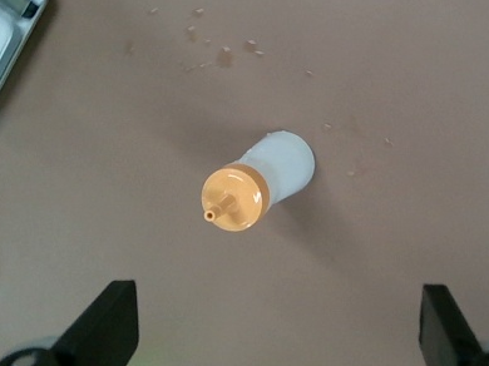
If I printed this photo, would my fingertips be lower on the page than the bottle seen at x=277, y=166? Yes.
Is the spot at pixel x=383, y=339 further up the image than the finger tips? No.
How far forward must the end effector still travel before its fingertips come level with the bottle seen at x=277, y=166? 0.289 m or so.
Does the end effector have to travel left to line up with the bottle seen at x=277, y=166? yes
